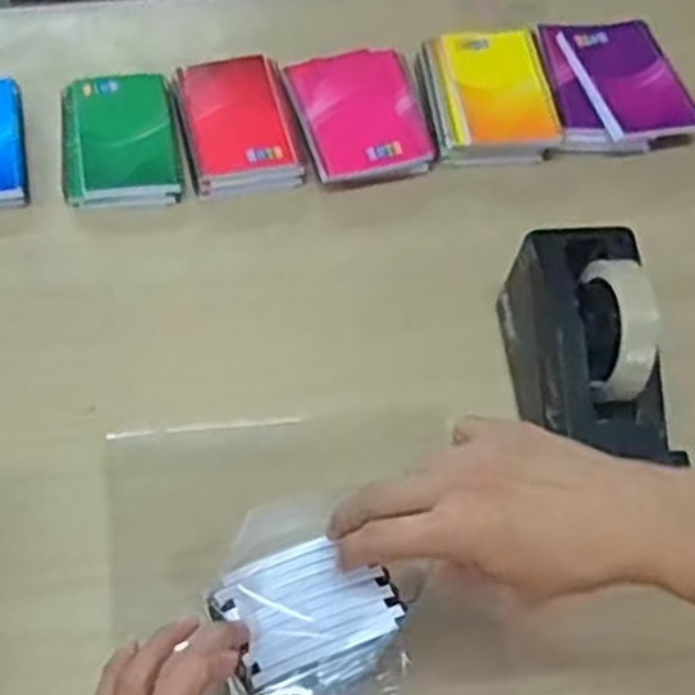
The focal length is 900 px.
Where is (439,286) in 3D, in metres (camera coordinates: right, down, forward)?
(0.076, -0.051, 0.789)

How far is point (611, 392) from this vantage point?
24.83 inches

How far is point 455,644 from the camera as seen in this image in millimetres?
590

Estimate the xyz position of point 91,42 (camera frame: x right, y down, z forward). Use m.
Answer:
(-0.254, -0.300, 0.896)

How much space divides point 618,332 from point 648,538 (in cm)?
26.1

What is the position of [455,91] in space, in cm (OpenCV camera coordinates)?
(9.4, -22.9, 85.8)

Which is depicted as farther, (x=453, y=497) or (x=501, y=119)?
(x=501, y=119)

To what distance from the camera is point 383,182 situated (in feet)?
2.68

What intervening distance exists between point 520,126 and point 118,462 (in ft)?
1.54

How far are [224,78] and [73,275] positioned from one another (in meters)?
0.24

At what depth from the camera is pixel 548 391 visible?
2.098 ft

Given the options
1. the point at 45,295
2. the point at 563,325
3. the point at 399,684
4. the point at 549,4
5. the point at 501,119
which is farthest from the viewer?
the point at 549,4

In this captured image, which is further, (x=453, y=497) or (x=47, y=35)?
(x=47, y=35)

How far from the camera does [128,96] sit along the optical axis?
81.1 cm

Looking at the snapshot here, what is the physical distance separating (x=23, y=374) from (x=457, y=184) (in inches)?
16.18

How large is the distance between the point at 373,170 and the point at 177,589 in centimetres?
40.3

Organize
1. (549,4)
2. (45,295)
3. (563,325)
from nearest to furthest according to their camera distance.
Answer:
1. (563,325)
2. (45,295)
3. (549,4)

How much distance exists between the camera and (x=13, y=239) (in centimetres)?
73.6

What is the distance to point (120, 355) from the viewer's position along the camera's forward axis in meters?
0.69

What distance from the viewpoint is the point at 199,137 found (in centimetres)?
80.2

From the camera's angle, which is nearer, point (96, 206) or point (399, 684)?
point (399, 684)

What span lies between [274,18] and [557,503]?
2.238 ft

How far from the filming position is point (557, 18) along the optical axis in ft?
3.14
